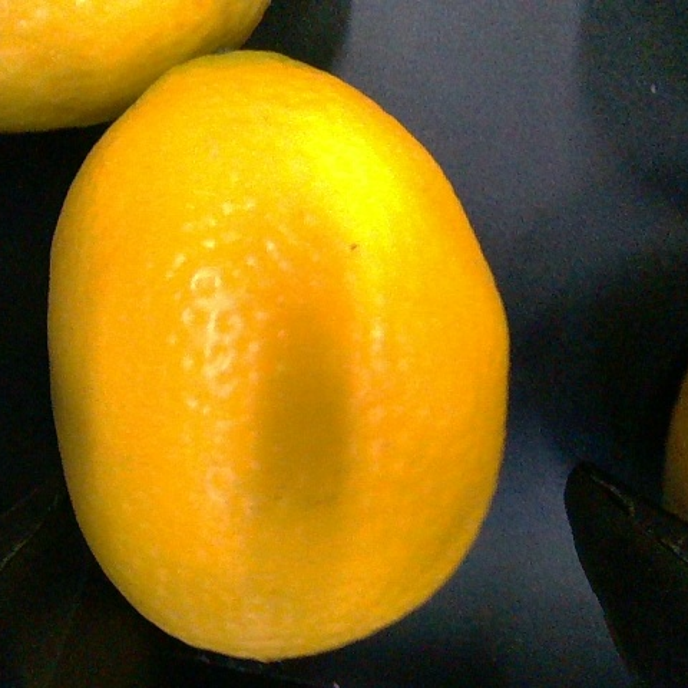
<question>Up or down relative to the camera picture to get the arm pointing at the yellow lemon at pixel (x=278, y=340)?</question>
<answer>up</answer>
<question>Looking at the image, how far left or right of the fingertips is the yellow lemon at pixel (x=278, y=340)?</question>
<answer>left 0.9cm</answer>
